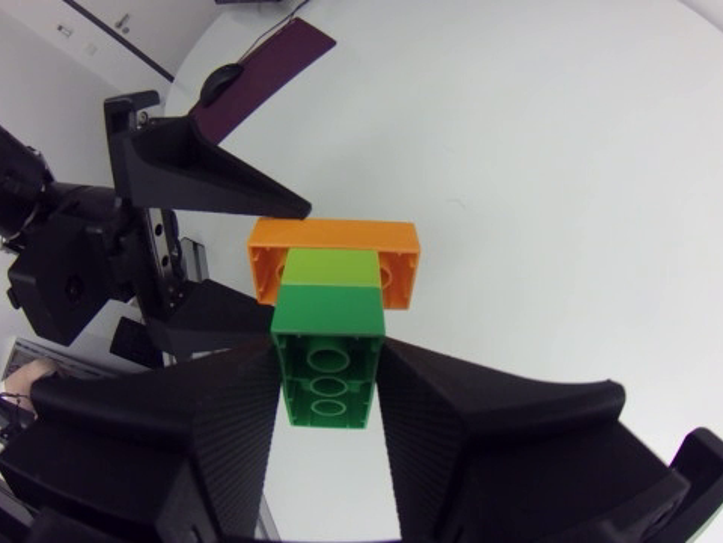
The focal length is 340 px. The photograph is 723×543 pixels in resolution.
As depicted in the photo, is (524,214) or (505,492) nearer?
(505,492)

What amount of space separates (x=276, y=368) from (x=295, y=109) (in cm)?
47.8

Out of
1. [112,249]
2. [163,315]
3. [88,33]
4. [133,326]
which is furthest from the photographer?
[88,33]

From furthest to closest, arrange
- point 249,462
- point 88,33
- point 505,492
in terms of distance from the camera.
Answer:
1. point 88,33
2. point 249,462
3. point 505,492

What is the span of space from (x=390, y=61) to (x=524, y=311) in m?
0.378

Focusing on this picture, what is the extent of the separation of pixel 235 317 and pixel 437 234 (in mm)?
203

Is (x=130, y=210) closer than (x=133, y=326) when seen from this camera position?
Yes

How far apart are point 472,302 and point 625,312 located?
13.6 cm

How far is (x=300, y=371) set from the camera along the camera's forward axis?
0.107 meters

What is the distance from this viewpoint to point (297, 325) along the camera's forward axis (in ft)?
0.324

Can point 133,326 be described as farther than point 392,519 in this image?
Yes

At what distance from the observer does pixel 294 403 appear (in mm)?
127

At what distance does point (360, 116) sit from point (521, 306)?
30.2 centimetres

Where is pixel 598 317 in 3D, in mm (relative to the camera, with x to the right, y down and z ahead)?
(190, 39, 225)

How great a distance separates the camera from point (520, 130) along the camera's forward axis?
30.2cm

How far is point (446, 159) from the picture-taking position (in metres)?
0.333

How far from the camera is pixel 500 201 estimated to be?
29.3 cm

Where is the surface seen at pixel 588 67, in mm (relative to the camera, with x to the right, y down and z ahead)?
(270, -228, 279)

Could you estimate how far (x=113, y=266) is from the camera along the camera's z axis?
13.9 cm

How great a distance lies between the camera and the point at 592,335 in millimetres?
223

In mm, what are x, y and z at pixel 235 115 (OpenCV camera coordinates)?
(-234, -294, 568)

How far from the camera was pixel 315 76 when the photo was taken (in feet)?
1.607

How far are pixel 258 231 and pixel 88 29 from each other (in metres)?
2.813
